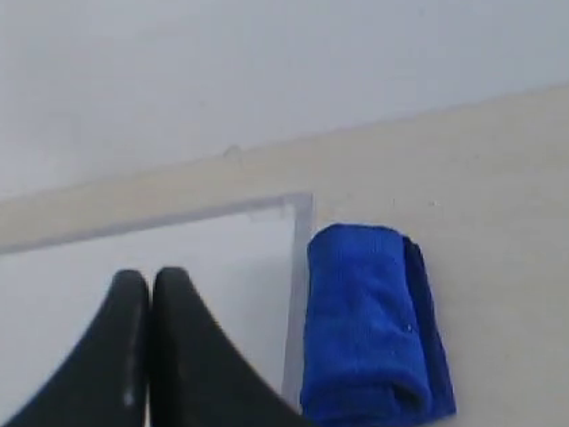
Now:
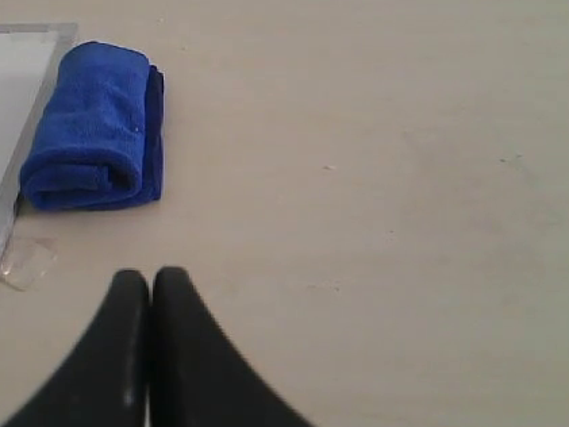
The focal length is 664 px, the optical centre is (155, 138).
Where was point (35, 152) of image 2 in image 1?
[311, 376]
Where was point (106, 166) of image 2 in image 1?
[390, 387]
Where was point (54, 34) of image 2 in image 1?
[292, 207]
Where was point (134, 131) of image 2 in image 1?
[407, 331]
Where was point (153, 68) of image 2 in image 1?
[406, 241]
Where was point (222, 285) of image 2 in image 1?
out of view
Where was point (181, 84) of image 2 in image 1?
[441, 253]
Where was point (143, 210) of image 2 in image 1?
[439, 426]
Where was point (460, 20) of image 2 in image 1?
out of view
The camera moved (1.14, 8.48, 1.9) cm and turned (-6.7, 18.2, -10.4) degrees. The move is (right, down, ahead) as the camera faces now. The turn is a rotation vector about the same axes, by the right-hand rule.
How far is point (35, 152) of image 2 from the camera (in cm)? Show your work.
Match in image 1: (311, 376)
Lens distortion: small
Without the rotation = (311, 376) rotated by (6.7, -18.2, 10.4) degrees = (60, 293)
Parallax in y = 293 − 152 = 141 px
Pixels from centre = 293 − 138 = 155 px
Depth = (focal length × move down − pixels from centre × move ahead) ÷ parallax = (664 × 8.48 − 155 × 1.9) ÷ 141 = (5630.72 − 294.5) ÷ 141 = 5336.22 ÷ 141 = 37.8 cm
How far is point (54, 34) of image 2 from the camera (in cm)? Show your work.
Match in image 1: (292, 207)
Lens distortion: small
Without the rotation = (292, 207) rotated by (6.7, -18.2, 10.4) degrees = (72, 133)
Parallax in y = 133 − 34 = 99 px
Pixels from centre = 133 − 138 = -5 px
Depth = (focal length × move down − pixels from centre × move ahead) ÷ parallax = (664 × 8.48 − (-5) × 1.9) ÷ 99 = (5630.72 − (-9.5)) ÷ 99 = 5640.22 ÷ 99 = 57.0 cm
